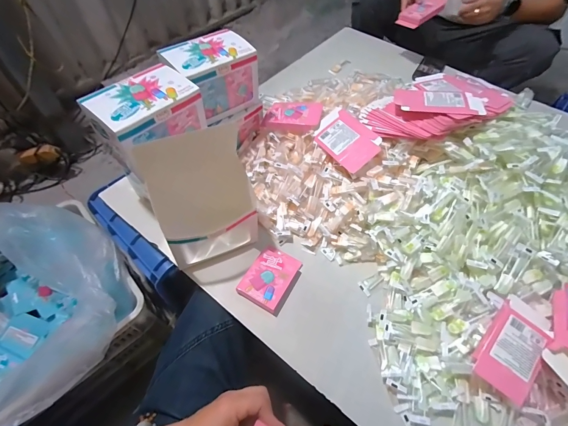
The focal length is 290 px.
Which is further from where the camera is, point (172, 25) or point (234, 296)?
point (172, 25)

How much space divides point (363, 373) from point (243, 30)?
2085 millimetres

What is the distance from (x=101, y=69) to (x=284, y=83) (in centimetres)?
89.4

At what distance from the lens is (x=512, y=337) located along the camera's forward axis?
46.5cm

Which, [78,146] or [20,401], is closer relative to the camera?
[20,401]

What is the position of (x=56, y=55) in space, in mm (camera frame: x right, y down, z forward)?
(-791, -548, 1025)

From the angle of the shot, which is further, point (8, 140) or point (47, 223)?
point (8, 140)

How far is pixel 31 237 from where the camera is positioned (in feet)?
1.944

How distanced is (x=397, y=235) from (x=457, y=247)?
10.9 cm

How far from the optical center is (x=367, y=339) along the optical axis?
0.527 metres

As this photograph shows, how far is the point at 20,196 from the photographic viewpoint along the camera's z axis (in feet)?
3.702

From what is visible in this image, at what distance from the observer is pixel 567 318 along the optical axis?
1.542ft

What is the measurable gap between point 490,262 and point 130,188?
76.7cm

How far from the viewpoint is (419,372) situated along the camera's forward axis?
0.488 metres

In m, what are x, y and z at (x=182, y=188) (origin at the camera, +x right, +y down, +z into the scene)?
(-0.173, -0.042, 0.500)

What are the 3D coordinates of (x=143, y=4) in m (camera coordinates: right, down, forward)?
(-0.642, -0.950, 1.343)

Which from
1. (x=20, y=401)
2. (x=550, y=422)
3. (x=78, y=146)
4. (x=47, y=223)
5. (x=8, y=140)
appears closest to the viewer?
(x=550, y=422)

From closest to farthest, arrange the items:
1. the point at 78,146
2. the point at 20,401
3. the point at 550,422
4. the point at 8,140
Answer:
the point at 550,422 → the point at 20,401 → the point at 8,140 → the point at 78,146

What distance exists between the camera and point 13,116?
1018 mm

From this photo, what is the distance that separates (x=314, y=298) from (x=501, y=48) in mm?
1216

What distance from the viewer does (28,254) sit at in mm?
566

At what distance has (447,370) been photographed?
483 millimetres

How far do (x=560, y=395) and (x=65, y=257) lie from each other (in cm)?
90.6
